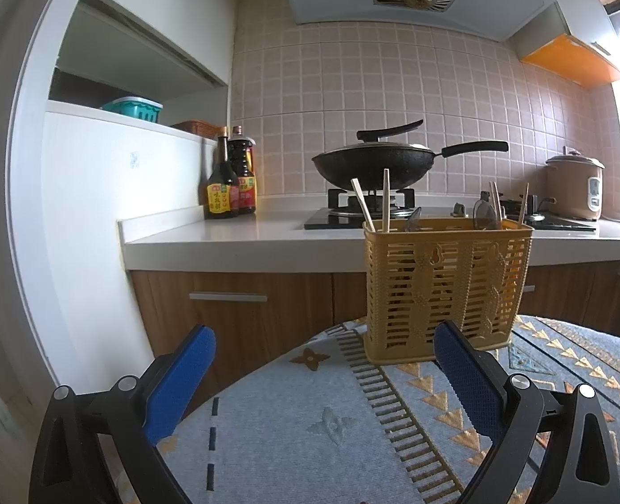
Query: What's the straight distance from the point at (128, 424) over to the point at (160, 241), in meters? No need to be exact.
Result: 0.44 m
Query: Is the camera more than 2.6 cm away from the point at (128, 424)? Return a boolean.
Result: true
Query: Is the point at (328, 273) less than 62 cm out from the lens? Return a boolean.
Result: true
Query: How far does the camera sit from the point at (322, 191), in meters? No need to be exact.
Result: 0.96 m
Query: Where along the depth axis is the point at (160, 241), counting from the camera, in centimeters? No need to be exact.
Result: 43 cm
